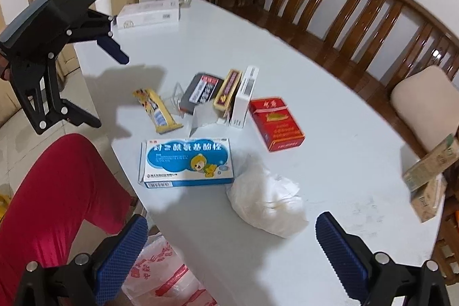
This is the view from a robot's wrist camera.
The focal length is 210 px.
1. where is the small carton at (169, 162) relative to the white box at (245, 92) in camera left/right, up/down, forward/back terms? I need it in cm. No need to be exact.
9 to the left / 9 down / 3 back
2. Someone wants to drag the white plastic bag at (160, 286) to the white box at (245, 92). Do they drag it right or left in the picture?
right
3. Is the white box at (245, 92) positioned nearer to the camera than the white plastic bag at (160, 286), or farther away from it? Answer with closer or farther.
closer
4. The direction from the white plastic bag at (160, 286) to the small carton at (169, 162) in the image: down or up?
up
